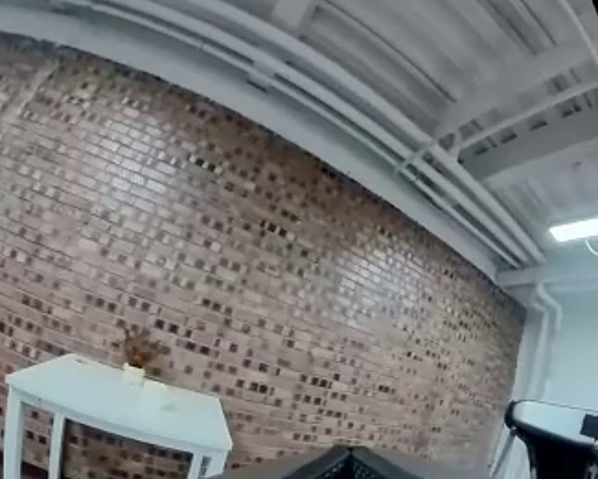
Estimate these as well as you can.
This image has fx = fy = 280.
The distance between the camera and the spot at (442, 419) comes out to 5.9 feet.
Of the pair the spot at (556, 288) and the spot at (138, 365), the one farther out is the spot at (556, 288).
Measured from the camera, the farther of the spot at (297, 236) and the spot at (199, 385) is the spot at (297, 236).
